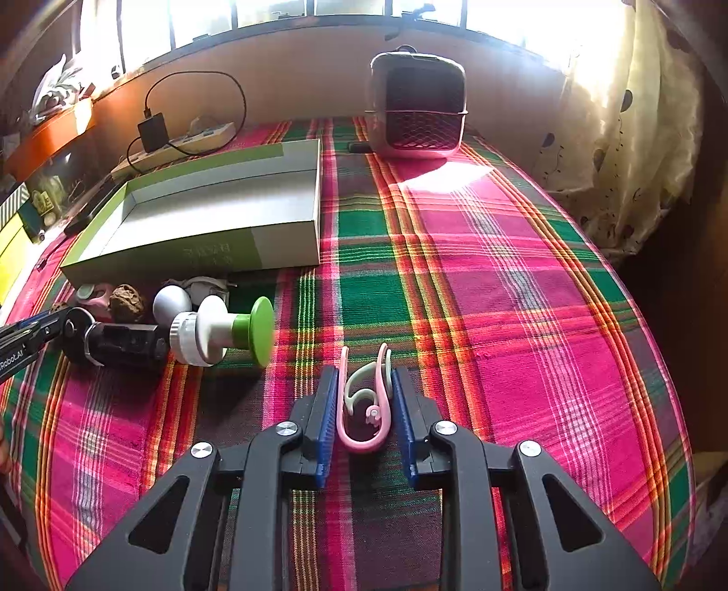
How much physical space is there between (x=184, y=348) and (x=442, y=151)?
12.55 inches

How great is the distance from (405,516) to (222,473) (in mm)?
74

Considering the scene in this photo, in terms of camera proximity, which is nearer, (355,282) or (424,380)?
(424,380)

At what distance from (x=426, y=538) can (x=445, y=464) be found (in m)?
0.052

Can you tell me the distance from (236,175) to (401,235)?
0.189 meters

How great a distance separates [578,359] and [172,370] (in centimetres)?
23.8

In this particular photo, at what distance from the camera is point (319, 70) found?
0.365 meters

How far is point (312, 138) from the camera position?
35.3 centimetres

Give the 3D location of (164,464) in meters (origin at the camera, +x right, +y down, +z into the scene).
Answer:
(-0.096, 0.078, 0.094)

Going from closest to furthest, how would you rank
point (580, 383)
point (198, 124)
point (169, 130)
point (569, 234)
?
point (580, 383)
point (569, 234)
point (198, 124)
point (169, 130)

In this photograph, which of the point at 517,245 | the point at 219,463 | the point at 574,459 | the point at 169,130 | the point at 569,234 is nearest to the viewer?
the point at 219,463

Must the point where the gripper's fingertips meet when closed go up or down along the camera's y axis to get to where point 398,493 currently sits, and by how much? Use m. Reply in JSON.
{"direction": "down", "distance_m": 0.041}

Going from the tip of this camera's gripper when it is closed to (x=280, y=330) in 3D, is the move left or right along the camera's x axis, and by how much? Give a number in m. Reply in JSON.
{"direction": "left", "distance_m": 0.045}

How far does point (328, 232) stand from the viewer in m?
0.200

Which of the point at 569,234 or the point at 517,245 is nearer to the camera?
the point at 517,245

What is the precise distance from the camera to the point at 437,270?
176 mm

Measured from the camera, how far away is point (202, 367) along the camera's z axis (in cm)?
12.9

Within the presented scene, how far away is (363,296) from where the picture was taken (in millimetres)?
161

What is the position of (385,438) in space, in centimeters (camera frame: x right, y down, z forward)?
(0.9, 5.3, 10.3)

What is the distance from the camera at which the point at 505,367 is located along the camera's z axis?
132 mm

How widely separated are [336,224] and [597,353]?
210 mm

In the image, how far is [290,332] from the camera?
145mm

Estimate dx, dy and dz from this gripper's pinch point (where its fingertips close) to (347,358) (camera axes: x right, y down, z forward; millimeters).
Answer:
(-8, -10, 5)

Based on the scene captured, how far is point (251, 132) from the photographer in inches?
15.55

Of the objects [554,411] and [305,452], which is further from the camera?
[554,411]

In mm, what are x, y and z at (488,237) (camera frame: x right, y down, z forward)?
(101, -54, 203)

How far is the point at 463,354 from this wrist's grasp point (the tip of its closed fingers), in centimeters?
5.3
